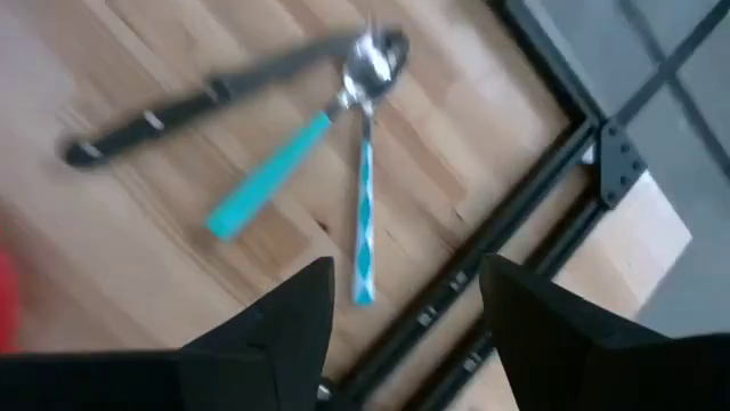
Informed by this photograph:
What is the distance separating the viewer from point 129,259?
23.7cm

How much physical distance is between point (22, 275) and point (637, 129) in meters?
1.865

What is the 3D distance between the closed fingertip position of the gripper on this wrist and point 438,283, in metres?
0.189

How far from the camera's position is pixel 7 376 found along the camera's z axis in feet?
0.114

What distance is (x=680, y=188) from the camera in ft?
5.196

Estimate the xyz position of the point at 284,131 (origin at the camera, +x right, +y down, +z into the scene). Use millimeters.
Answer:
(-63, -53, 266)

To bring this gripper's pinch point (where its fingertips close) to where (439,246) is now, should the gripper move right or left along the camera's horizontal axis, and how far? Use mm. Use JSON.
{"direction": "right", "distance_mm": 44}

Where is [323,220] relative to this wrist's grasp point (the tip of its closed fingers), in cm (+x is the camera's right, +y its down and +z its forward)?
(-4.7, -0.7, 16.4)

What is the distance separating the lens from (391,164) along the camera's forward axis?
0.289 meters

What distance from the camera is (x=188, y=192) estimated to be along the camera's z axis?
24.7 cm

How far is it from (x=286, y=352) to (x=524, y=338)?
0.050 m

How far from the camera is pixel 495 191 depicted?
317mm

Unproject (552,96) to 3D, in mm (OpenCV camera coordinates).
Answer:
(163, -99, 334)

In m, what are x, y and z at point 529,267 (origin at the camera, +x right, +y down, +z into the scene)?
(0.133, 0.053, 0.312)

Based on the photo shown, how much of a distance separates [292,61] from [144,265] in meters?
0.169

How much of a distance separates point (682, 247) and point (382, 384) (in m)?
0.345

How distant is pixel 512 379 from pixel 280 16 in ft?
0.890

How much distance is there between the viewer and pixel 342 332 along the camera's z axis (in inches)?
10.91

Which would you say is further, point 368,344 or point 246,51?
point 368,344

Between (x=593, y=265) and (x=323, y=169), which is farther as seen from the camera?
(x=593, y=265)

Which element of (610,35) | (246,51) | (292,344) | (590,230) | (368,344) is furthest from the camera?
(610,35)

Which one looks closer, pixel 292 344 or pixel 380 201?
pixel 292 344

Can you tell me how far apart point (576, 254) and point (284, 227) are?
0.843 ft

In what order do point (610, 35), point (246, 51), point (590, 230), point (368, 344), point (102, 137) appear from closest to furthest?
1. point (102, 137)
2. point (246, 51)
3. point (368, 344)
4. point (590, 230)
5. point (610, 35)

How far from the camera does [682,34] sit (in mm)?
1592

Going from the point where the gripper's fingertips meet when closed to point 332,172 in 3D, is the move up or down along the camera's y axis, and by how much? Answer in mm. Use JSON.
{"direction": "up", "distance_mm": 43}

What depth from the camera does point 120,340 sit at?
23.5 cm
